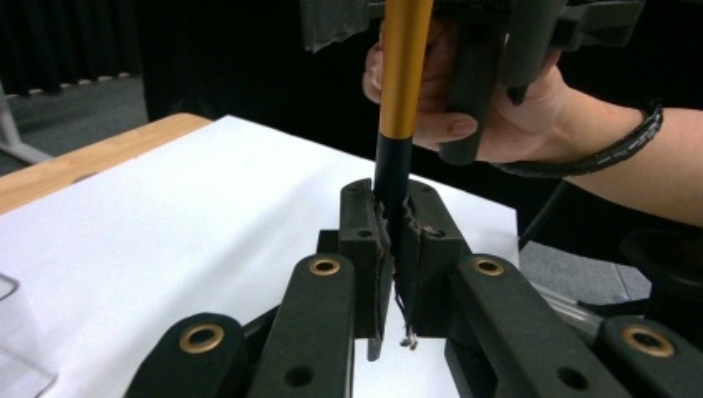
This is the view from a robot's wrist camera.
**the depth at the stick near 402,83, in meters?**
around 0.074 m

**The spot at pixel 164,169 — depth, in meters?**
around 0.459 m

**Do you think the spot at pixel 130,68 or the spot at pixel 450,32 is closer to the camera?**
the spot at pixel 450,32

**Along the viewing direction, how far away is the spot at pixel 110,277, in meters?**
around 0.308 m

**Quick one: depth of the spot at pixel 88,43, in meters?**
around 2.017 m

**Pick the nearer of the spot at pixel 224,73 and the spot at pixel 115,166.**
the spot at pixel 115,166

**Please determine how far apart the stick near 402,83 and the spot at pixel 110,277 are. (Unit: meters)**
around 0.332 m

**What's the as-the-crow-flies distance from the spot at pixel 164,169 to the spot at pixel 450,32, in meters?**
around 0.398 m

